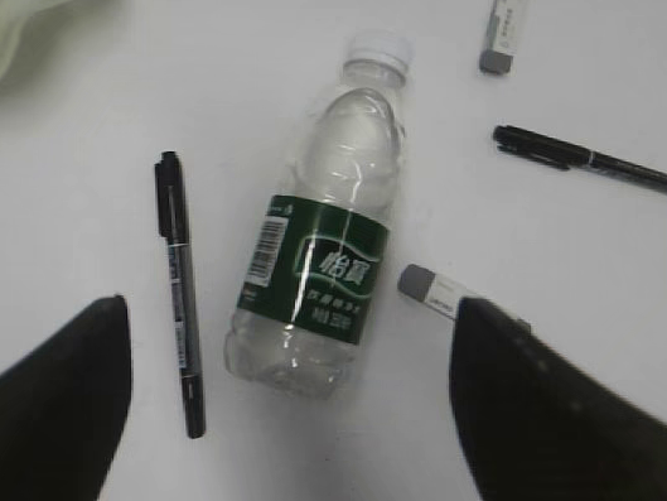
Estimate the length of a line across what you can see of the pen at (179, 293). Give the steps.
Physical span ≈ 13.9 cm
Endpoints: (166, 151), (193, 438)
Span in the image = √((193 - 166)² + (438 - 151)²) = 288 px
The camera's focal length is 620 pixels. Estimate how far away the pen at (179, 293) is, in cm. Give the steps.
Distance from the camera = focal length × physical span / span in the image = 620 × 13.9 / 288 = 29.9 cm
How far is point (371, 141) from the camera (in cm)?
28.1
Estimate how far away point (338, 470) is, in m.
0.297
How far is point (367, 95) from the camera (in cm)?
28.9
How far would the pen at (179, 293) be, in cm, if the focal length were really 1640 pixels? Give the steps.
Distance from the camera = focal length × physical span / span in the image = 1640 × 13.9 / 288 = 79.2 cm
